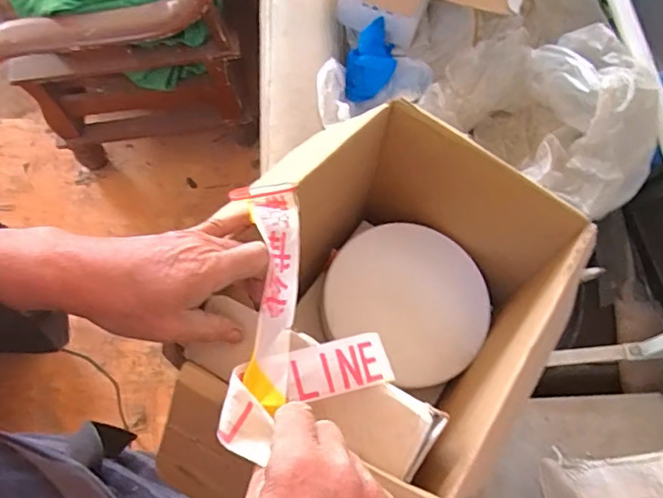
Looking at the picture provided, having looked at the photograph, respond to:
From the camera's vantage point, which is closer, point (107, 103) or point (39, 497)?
point (39, 497)

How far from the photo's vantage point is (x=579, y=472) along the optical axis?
2.053 feet

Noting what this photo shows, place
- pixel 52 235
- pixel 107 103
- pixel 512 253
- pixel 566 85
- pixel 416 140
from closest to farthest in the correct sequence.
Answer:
pixel 52 235
pixel 416 140
pixel 512 253
pixel 566 85
pixel 107 103

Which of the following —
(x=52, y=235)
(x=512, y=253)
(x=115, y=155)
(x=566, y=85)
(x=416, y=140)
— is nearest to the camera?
(x=52, y=235)

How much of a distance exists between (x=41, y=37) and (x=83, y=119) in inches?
13.96

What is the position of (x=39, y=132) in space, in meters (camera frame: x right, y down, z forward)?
(-0.970, -0.386, 1.724)

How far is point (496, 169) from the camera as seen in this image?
507 millimetres

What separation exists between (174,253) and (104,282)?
1.97 inches

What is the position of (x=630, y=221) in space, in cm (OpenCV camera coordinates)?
(47.8, -4.3, 82.6)

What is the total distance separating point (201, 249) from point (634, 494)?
545 mm

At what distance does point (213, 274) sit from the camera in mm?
362

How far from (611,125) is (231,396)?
2.050 feet

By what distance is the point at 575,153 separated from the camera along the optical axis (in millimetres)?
750

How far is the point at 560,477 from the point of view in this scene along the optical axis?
1.964 ft

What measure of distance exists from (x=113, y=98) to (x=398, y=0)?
0.910 m

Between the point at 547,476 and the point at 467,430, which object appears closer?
the point at 467,430

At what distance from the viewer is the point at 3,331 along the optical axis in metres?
0.353

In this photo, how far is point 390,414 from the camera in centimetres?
37.9

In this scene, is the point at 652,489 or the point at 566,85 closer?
the point at 652,489

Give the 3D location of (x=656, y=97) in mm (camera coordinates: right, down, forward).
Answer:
(443, -205, 708)

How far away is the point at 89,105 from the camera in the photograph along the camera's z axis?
1.459 m

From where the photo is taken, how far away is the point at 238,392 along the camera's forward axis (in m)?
0.325

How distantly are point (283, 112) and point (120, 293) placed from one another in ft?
1.844
